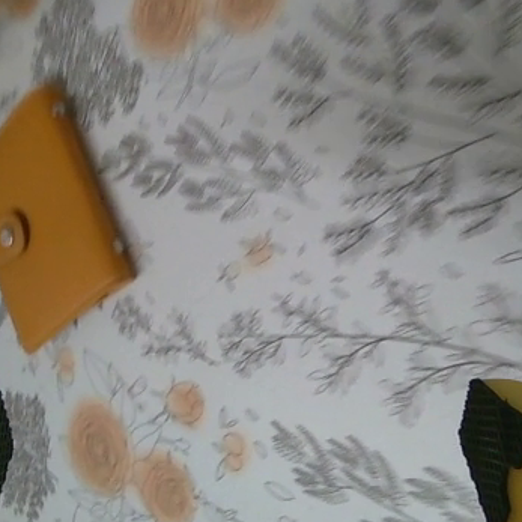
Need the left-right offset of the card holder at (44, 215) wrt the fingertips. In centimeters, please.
8.4 centimeters left
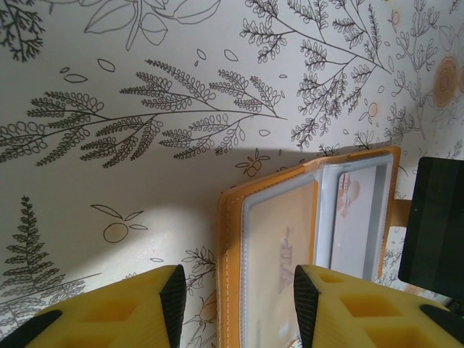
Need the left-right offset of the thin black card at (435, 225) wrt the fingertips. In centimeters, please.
12.1 centimeters right
